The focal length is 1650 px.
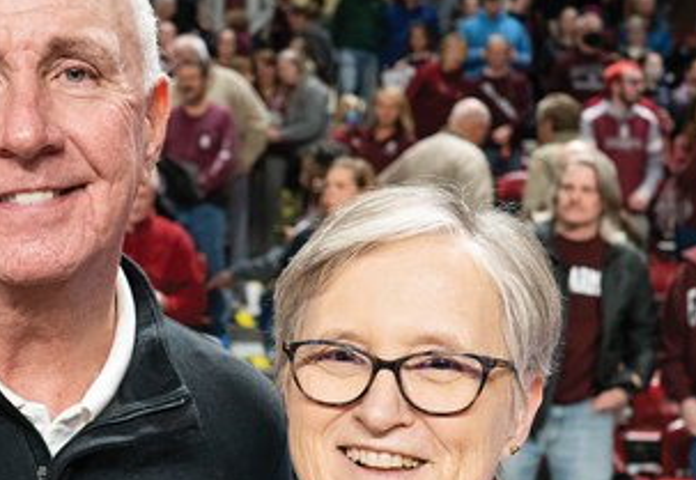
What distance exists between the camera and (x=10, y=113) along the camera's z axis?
1.62 meters

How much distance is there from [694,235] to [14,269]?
8667 millimetres

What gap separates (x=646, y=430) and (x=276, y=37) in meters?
7.60

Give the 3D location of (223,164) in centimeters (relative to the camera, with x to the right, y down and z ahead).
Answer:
(-73, -44, 968)

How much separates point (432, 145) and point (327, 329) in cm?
591

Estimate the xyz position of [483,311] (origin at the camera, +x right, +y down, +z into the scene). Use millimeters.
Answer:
(132, 70, 1618)

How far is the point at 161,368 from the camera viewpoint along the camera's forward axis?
5.83 feet

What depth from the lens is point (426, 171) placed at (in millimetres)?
7428

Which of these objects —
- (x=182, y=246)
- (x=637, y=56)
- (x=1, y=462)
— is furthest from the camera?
(x=637, y=56)

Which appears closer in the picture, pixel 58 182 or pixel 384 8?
pixel 58 182

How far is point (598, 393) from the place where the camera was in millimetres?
6345

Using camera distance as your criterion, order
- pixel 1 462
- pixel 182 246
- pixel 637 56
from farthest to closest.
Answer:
pixel 637 56 > pixel 182 246 > pixel 1 462

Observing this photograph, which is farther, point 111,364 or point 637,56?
point 637,56

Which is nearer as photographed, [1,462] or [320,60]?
[1,462]

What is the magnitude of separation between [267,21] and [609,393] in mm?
8954

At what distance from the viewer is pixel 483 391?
161 centimetres

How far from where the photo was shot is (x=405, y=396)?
1598mm

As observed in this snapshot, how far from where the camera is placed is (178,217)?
9.29 metres

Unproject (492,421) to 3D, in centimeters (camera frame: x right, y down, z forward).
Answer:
(14, 18, 163)

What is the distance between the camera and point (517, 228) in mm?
1687

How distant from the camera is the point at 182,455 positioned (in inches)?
68.9

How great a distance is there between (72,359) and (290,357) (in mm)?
231

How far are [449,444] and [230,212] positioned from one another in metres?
8.75
